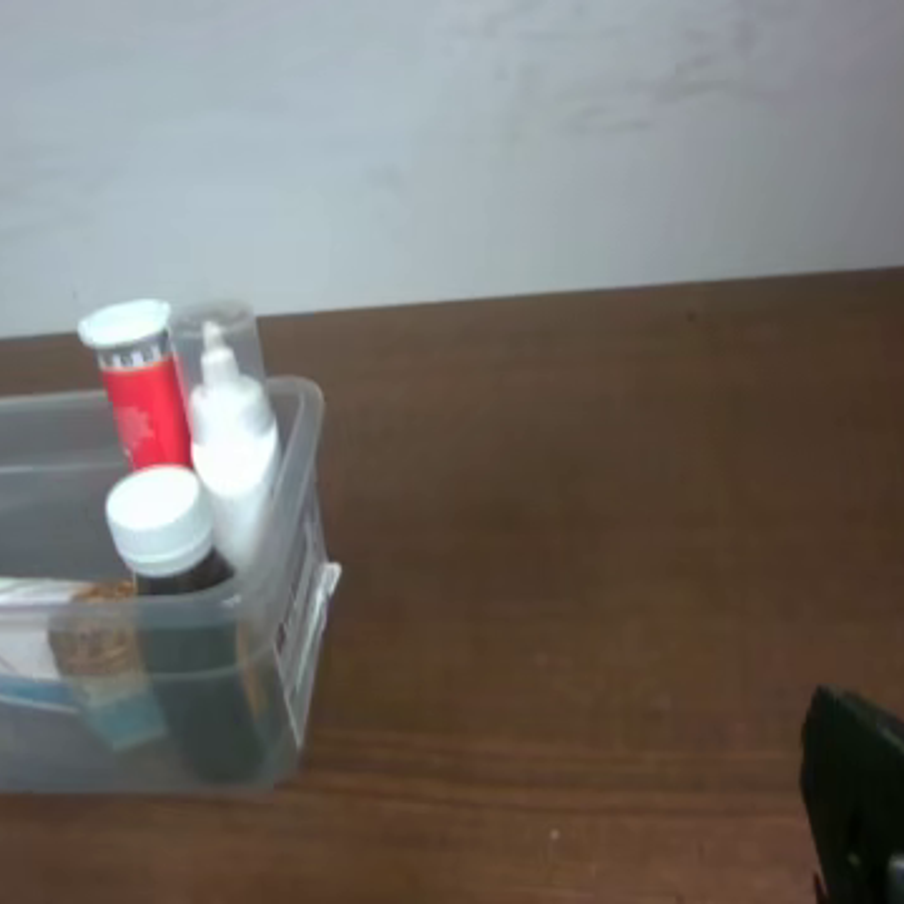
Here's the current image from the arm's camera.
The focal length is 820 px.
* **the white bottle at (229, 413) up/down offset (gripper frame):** 0.037 m down
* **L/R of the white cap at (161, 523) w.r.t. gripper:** left
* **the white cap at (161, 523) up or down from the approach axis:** down
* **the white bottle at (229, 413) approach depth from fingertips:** 0.195 m
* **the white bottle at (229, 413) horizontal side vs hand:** left
